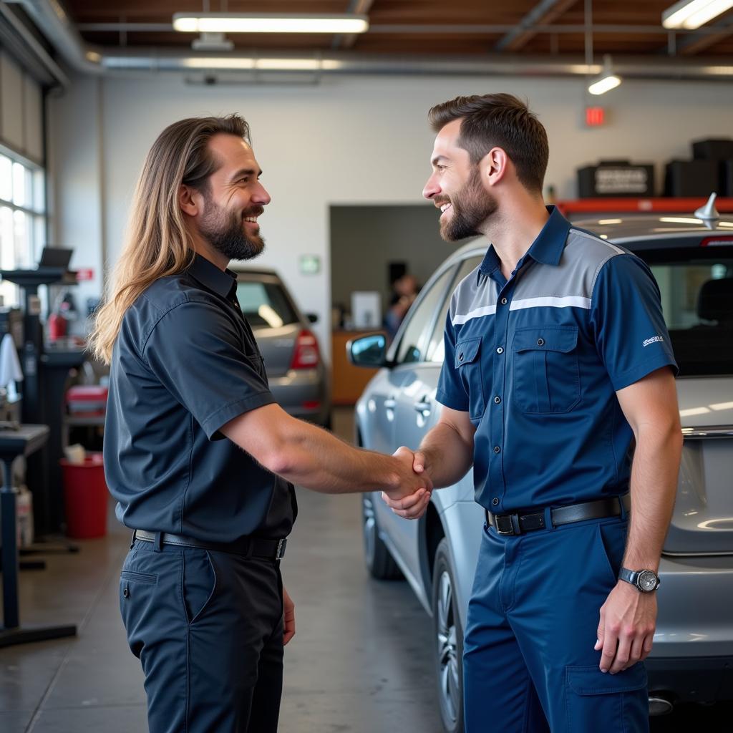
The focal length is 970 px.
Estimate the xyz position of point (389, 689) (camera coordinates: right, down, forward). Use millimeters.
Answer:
(88, 1262, 3783)

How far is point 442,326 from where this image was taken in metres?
3.72

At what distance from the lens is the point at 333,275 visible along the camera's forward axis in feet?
59.7

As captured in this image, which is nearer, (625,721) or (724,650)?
(625,721)

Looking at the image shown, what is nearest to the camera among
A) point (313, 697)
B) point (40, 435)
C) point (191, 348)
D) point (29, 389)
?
point (191, 348)

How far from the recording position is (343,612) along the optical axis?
4746 millimetres

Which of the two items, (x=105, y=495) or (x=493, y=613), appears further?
(x=105, y=495)

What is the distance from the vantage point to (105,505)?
6625 millimetres

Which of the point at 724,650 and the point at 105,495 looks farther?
the point at 105,495

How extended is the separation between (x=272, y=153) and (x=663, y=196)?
212 inches

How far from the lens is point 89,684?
3895 millimetres

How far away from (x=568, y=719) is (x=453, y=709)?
1.35 m

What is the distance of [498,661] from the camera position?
6.72 ft

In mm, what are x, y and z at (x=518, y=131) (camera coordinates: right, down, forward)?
(329, -509, 2098)

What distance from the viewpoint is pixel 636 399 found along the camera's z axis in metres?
1.84

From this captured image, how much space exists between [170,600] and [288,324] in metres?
7.01

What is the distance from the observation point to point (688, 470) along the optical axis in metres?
2.41

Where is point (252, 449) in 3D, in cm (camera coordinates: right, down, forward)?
(-21, 16, 182)

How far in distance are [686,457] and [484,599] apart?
703mm

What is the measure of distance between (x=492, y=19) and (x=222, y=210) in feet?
35.3

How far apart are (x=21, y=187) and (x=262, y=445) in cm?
1045

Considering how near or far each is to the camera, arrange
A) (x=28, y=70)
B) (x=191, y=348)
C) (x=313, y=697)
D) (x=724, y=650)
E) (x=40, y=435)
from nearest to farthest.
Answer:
(x=191, y=348) < (x=724, y=650) < (x=313, y=697) < (x=40, y=435) < (x=28, y=70)

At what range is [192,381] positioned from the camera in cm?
181
